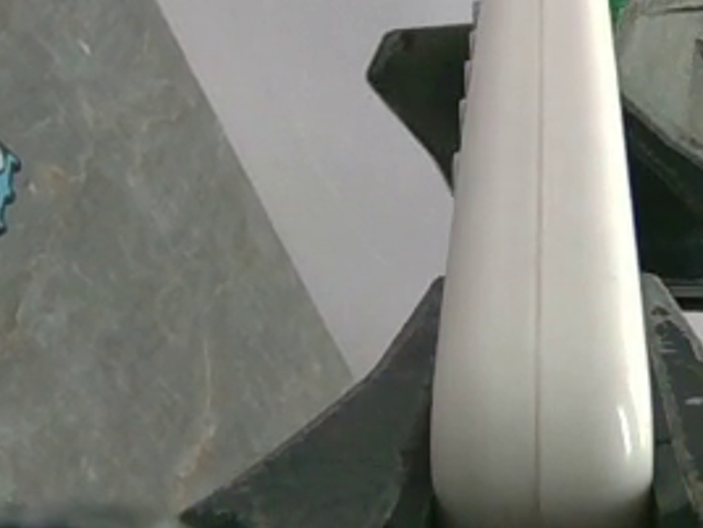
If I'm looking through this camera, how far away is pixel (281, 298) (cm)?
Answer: 77.9 centimetres.
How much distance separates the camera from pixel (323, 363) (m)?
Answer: 0.803 metres.
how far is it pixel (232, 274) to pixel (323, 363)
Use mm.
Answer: 116 millimetres.
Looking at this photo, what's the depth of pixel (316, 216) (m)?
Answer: 0.848 metres.
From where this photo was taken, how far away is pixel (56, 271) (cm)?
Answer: 53.9 centimetres.
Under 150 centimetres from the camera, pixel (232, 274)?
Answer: Yes.
